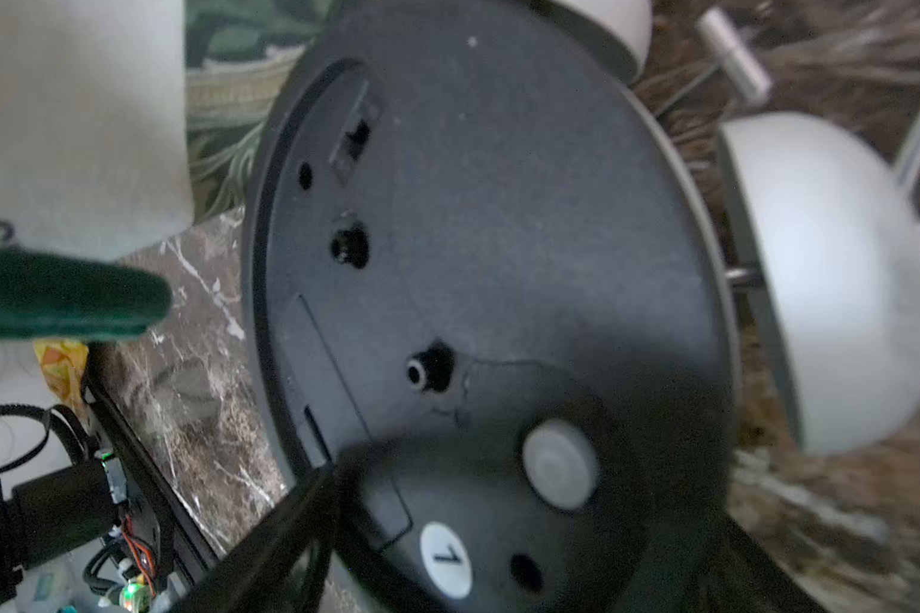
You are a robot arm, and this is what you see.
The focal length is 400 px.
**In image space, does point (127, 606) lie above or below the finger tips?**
Below.

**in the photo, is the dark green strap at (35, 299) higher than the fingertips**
Yes.

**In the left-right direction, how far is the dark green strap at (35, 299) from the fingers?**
83 mm to the left.

